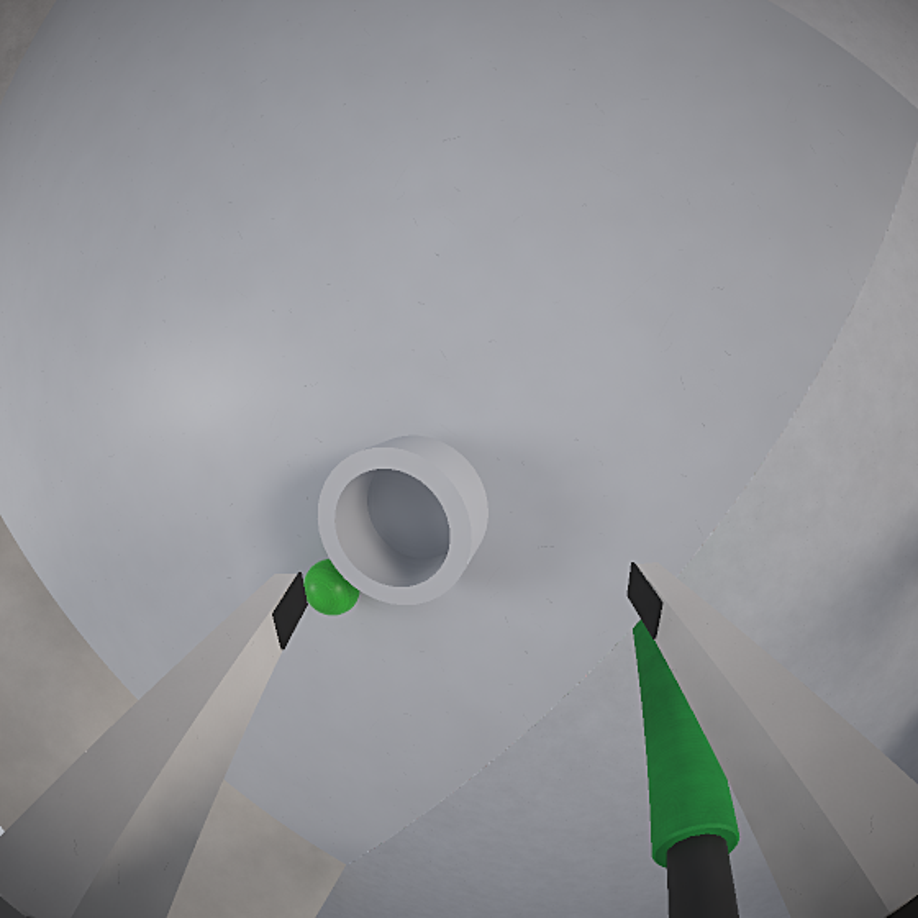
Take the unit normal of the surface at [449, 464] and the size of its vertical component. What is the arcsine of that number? 0 deg
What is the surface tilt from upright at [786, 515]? 90 deg
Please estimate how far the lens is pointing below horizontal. 72 deg
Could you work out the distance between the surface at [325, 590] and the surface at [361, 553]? 40 mm
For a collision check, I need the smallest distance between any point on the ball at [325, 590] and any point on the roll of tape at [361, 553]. 15 mm
